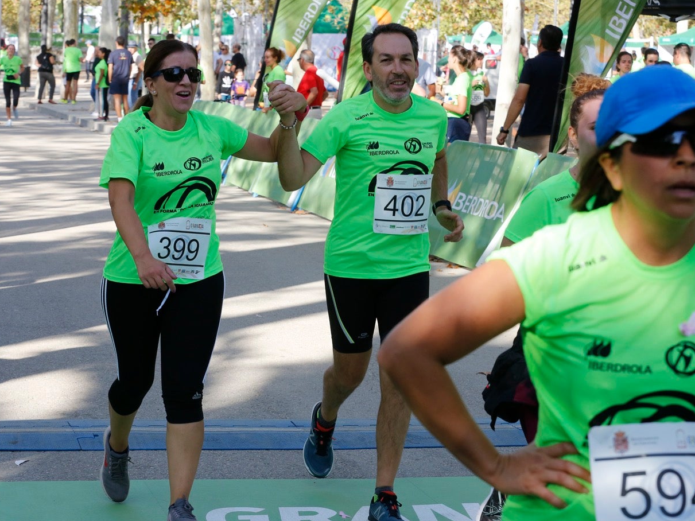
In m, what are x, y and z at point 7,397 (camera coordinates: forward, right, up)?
(6.37, -1.90, -0.76)

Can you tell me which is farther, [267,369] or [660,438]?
[267,369]

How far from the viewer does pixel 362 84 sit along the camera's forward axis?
48.5 feet

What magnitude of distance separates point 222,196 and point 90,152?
270 inches

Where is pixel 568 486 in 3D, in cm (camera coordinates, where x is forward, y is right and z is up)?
(217, 41, -42)

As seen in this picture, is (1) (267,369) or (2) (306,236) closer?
(1) (267,369)

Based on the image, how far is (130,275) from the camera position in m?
4.42

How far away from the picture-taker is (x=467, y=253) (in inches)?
414

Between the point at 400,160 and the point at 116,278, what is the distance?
4.44 ft

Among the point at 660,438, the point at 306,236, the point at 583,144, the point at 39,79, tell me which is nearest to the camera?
the point at 660,438

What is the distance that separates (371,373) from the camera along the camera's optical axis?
730 centimetres

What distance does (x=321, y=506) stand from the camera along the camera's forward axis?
196 inches

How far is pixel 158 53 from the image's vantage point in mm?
4533

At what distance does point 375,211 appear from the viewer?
194 inches

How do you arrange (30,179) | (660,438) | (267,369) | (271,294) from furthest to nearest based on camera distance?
(30,179) > (271,294) > (267,369) > (660,438)

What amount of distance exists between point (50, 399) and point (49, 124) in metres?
24.6

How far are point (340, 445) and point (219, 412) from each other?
0.83 metres

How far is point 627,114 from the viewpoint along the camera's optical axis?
2.09m

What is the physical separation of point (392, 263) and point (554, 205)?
1199 mm

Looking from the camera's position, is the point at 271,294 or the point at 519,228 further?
the point at 271,294

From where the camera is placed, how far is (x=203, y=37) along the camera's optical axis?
25.6 metres

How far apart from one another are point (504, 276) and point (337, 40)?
45076 millimetres

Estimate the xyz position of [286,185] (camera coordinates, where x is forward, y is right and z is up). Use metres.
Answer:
(4.92, -0.26, 0.32)
